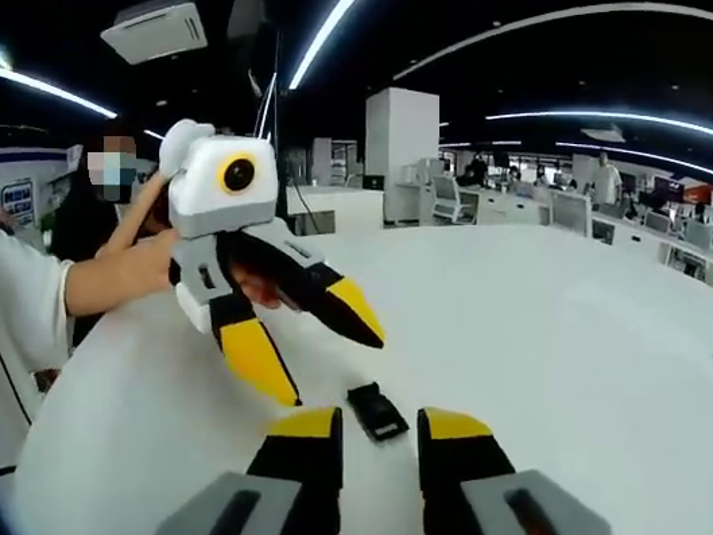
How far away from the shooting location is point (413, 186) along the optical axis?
4.468m

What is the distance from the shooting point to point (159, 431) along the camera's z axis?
0.427 ft

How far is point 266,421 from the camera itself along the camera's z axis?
0.157m

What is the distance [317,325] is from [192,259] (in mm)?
153

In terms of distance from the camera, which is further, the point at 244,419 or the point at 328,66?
the point at 328,66

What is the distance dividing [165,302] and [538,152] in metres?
6.042

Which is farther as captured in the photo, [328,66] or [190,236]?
[328,66]

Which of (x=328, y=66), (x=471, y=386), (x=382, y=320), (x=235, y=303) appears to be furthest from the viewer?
(x=328, y=66)

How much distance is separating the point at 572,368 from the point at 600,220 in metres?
2.588

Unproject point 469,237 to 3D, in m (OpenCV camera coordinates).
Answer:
(0.273, -0.075, 0.653)

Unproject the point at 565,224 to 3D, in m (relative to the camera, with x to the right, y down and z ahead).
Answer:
(1.781, -0.413, 1.959)

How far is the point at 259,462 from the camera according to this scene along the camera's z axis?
0.067 metres

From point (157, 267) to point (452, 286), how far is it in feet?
1.183

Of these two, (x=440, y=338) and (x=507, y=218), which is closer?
(x=440, y=338)

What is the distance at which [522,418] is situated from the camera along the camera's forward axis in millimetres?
152

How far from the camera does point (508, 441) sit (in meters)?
0.134

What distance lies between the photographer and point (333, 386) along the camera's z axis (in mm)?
194

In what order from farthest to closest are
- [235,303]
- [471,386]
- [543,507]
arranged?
1. [471,386]
2. [235,303]
3. [543,507]

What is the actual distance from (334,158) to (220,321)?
5.750m

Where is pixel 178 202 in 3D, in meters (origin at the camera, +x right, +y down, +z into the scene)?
(-0.114, -0.043, 0.153)

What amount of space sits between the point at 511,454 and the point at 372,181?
512.2cm

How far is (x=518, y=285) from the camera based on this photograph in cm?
39.1

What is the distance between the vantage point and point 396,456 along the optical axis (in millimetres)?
134
